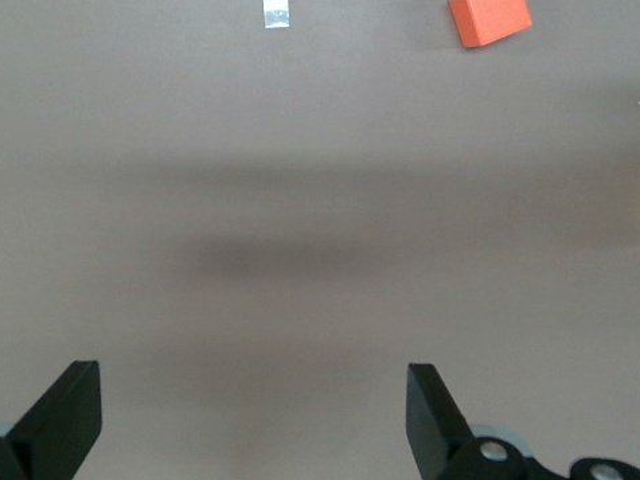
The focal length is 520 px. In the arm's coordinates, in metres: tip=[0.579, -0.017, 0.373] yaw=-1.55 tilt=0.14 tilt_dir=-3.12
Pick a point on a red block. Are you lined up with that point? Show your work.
Red block: pixel (491, 11)
Going straight down, the gripper lands at: (277, 154)
Error right in the image: about 0.195 m
Error up in the image: about 0.133 m
Image right, in the arm's axes = (cos(yaw), sin(yaw)) = (cos(-1.55), sin(-1.55)) = (0.021, -1.000)
Image up, in the arm's axes = (-sin(yaw), cos(yaw)) = (1.000, 0.021)
Move = error right * image right + error up * image up = 0.195 * (0.021, -1.000) + 0.133 * (1.000, 0.021) = (0.137, -0.192) m
New position = tip + move = (0.579, -0.017) + (0.137, -0.192) = (0.716, -0.209) m
Distance to move = sqrt(0.137^2 + (-0.192)^2) = 0.236 m
Lined up (within 0.02 m)? 0.236 >= 0.02, so no
